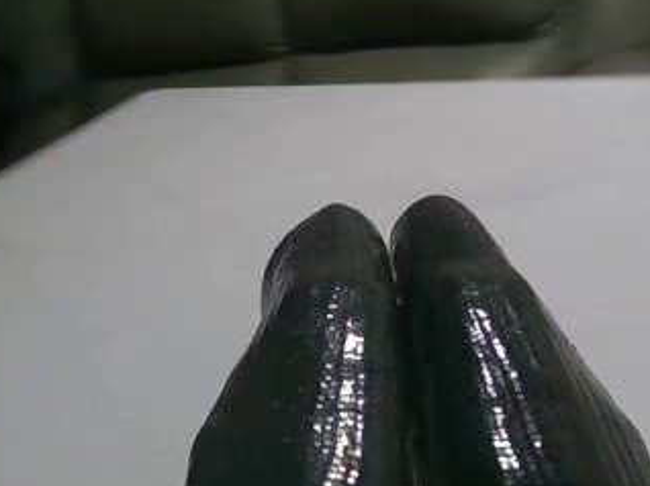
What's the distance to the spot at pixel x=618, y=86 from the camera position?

around 84.8cm

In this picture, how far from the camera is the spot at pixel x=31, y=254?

around 46.9cm

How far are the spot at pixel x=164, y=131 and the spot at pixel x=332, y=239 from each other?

around 76.6cm

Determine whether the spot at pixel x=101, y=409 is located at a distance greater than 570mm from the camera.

no

